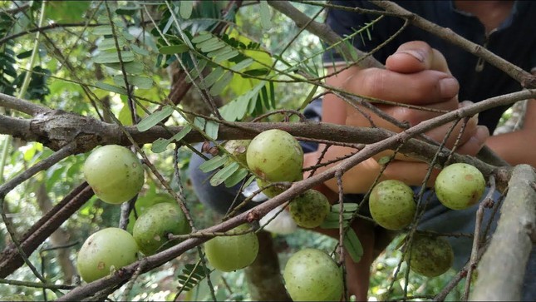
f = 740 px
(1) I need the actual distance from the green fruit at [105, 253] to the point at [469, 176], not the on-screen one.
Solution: About 0.182 meters.
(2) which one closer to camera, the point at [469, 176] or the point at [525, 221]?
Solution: The point at [525, 221].
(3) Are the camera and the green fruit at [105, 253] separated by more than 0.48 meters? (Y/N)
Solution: N.
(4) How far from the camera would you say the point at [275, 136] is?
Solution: About 0.352 meters.
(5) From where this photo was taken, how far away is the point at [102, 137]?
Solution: About 0.356 meters.
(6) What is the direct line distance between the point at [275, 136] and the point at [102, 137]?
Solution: About 0.084 meters.
